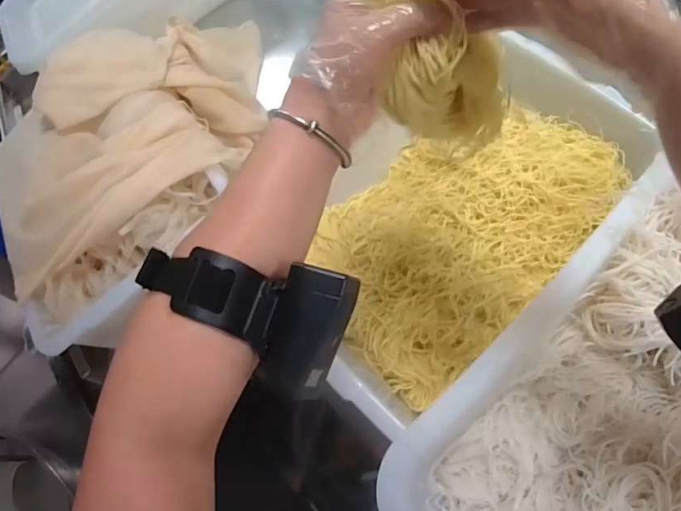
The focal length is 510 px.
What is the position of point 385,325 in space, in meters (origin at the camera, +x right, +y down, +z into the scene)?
(0.047, 0.074, 0.527)

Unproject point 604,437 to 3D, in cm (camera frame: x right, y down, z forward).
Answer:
(24.1, 17.8, 40.3)

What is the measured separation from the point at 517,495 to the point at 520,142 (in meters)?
0.39

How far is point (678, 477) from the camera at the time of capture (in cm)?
33.3

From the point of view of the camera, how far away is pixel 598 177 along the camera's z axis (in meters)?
0.52

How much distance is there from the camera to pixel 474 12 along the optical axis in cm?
27.2

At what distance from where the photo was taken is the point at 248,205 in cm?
26.4

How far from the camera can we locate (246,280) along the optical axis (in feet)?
0.83

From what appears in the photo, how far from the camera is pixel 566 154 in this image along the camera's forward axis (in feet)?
1.75

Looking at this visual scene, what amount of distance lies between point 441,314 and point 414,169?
0.20 m

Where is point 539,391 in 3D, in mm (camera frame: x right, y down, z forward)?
(189, 135, 450)

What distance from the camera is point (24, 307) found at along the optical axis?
561 mm

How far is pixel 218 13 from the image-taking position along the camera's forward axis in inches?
37.13

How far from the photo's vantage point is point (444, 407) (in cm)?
39.3
